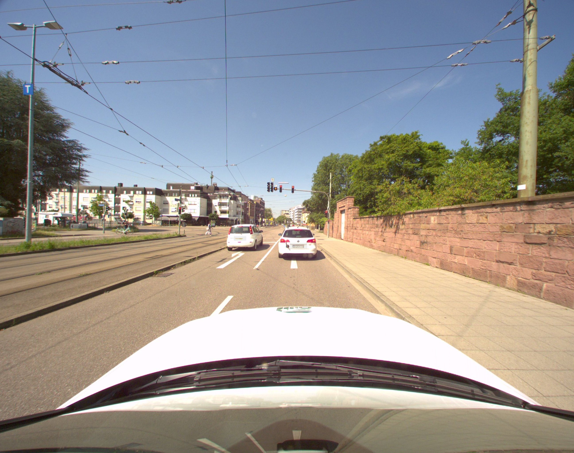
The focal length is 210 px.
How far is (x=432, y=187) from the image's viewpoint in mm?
10596

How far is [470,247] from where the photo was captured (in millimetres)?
5659

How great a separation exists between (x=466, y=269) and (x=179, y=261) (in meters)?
9.53

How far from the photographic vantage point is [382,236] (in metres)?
11.2

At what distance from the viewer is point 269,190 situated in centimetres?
2471

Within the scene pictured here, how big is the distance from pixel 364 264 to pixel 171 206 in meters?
81.2

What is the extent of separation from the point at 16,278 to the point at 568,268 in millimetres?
11892

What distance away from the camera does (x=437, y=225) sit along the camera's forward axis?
6974 millimetres

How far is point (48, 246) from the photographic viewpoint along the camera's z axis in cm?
1013

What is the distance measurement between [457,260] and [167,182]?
8974cm

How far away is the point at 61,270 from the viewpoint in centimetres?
657

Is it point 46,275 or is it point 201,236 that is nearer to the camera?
point 46,275

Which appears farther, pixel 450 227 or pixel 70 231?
pixel 70 231

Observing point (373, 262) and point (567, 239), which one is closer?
point (567, 239)

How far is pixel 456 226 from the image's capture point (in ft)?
20.3

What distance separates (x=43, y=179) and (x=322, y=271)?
3938cm

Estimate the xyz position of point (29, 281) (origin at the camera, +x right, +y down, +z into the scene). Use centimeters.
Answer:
(-642, 137, 527)

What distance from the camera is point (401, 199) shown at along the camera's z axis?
31.9 feet

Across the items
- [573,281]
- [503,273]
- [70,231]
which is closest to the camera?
[573,281]

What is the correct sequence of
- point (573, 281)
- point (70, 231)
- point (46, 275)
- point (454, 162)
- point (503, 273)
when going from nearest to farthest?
point (573, 281) < point (503, 273) < point (46, 275) < point (454, 162) < point (70, 231)

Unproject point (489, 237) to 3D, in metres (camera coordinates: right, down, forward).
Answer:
(4.73, 0.29, 5.14)

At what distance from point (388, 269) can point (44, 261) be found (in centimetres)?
1219

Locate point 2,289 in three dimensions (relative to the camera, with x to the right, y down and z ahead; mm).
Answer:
(-6329, 1386, 4715)
